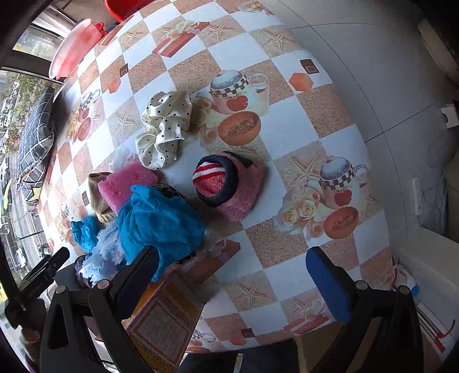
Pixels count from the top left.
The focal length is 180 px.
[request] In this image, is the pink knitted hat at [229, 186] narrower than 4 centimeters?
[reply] No
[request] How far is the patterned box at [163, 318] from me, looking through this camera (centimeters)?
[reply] Around 16.2 centimeters
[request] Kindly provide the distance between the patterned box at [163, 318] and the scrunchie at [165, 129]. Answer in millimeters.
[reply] Around 219 millimeters
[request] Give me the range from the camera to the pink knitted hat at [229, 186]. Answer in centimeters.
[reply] Around 16.8 centimeters
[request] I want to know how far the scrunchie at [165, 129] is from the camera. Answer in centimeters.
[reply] Around 17.4 centimeters
